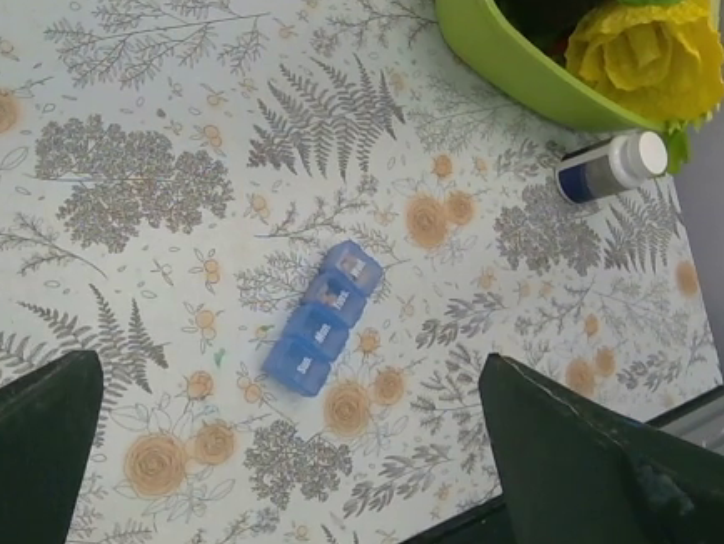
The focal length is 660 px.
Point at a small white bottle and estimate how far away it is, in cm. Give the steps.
Position in the image: (616, 166)
Edges: (604, 141), (619, 191)
Size in the image = √((619 − 604)² + (191 − 141)²) = 52 px
Real size ≈ 4.6 cm
Depth = focal length × real size / size in the image = 660 × 4.6 / 52 = 58.4 cm
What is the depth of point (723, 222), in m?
0.731
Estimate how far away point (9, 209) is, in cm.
38.9
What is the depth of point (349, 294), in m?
0.471
